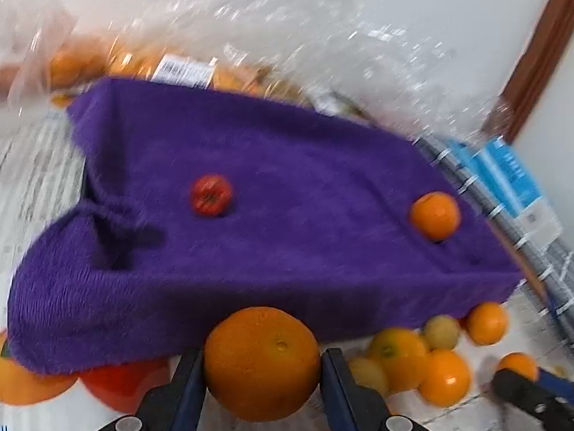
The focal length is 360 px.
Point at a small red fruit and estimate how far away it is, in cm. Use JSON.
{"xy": [211, 192], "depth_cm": 19.7}
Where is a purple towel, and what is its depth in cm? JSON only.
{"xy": [131, 276], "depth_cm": 12.0}
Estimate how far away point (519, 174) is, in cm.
36.2
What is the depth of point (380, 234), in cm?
26.2
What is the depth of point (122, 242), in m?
0.15
